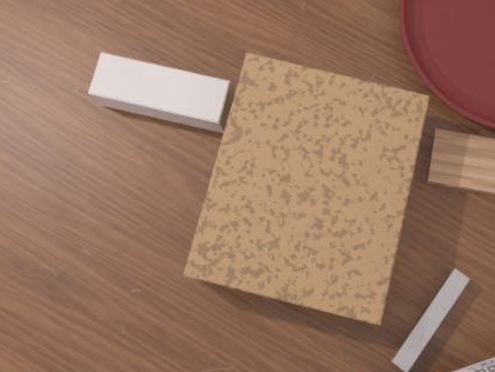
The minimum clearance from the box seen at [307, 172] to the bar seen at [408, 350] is 1.8 centimetres.
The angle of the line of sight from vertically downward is 10°.
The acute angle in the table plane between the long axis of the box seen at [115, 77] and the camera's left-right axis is 14°.
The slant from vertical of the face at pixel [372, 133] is 90°.
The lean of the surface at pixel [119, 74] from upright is 90°.
